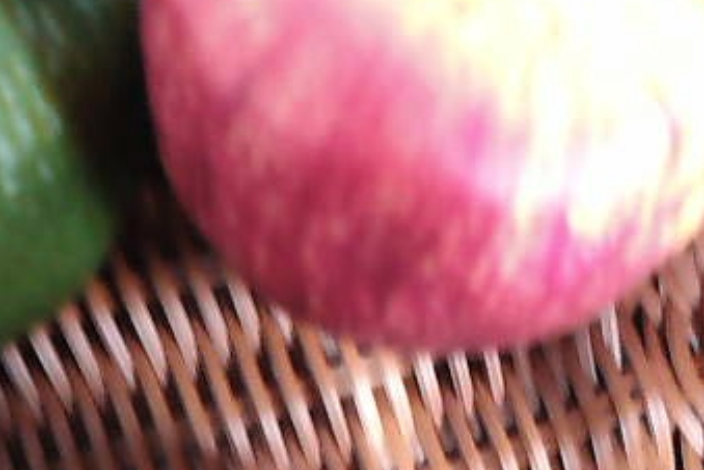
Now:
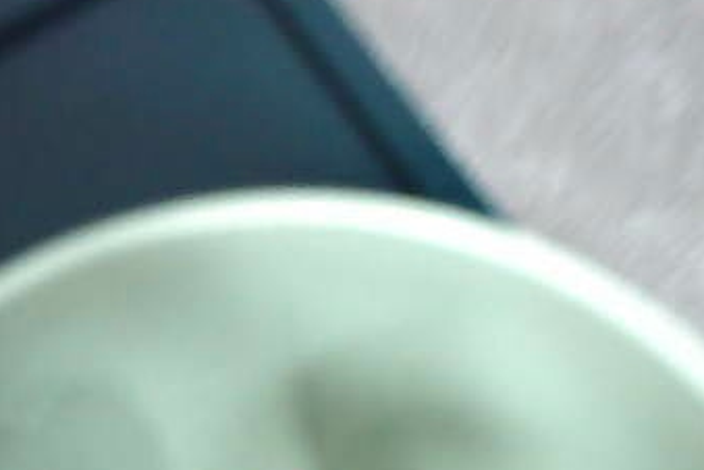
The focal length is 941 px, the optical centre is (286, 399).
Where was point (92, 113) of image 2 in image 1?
out of view
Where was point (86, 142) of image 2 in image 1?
out of view
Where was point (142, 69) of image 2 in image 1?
out of view
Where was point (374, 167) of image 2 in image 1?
out of view
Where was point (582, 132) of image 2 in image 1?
out of view
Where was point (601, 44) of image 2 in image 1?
out of view
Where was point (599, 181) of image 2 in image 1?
out of view
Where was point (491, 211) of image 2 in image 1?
out of view
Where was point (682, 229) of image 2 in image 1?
out of view
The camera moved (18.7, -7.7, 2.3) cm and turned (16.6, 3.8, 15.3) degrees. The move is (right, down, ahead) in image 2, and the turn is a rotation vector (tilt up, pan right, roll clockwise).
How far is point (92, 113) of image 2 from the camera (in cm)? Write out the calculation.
Match in image 1: out of view, so can't triangulate
Depth by eye ≈ 18.1 cm
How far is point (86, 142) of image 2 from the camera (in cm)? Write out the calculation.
Match in image 1: out of view, so can't triangulate
Depth by eye ≈ 17.9 cm
